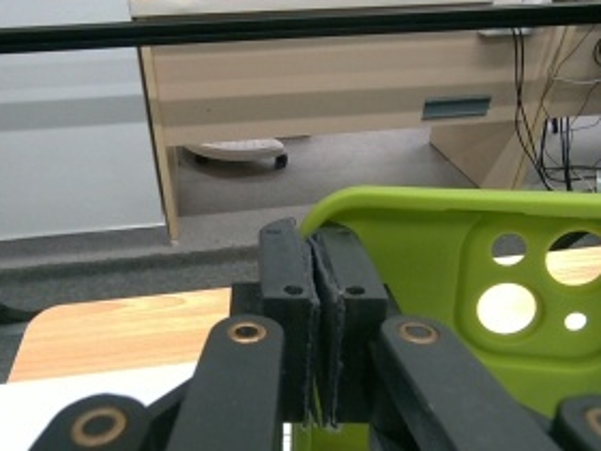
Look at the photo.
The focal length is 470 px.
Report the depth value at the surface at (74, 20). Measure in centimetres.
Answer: 106.6 centimetres
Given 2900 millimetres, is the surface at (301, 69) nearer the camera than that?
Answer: yes
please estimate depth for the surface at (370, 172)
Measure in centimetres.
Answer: 192.8 centimetres
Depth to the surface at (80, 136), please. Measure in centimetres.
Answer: 122.3 centimetres
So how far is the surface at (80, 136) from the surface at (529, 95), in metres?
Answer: 1.345 metres
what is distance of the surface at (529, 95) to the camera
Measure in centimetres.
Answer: 151.2 centimetres
